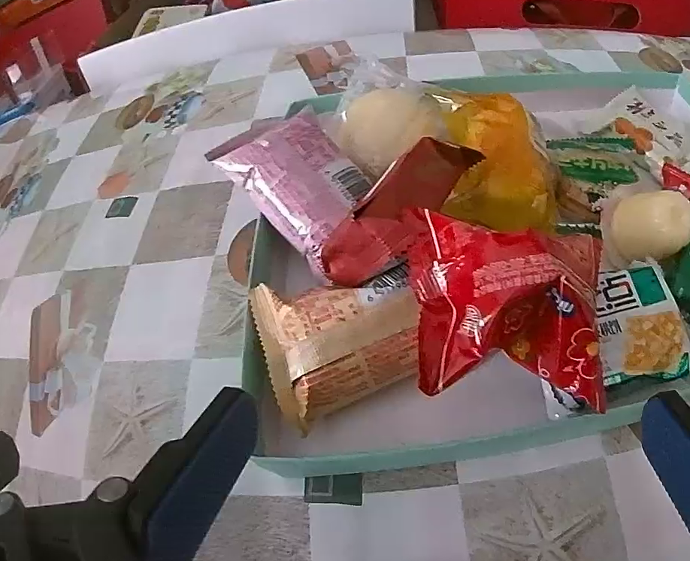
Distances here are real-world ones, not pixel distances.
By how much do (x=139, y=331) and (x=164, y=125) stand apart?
0.672 feet

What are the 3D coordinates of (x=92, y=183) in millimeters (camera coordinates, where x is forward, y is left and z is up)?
(336, 213, 74)

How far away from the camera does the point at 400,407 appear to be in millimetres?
190

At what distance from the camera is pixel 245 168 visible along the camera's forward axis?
8.74 inches

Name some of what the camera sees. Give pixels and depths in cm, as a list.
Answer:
- teal tray [438, 452]: 15.8 cm
- snacks [483, 245]: 14.0 cm

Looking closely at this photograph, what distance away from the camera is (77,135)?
39.2cm

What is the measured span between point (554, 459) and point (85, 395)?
0.775ft

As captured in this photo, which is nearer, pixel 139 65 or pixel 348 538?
pixel 348 538

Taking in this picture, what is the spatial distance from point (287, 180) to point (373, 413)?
0.112 metres

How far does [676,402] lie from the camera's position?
0.080 metres

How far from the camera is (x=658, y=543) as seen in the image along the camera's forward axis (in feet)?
0.426

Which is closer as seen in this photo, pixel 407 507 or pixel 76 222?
pixel 407 507

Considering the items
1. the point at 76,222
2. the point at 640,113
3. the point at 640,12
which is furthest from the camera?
the point at 640,12

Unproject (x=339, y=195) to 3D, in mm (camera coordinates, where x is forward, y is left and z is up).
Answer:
(216, 3, 40)

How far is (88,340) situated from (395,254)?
196mm

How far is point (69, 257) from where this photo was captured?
289 mm

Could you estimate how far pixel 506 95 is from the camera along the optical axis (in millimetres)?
221

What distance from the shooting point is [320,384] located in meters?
0.175
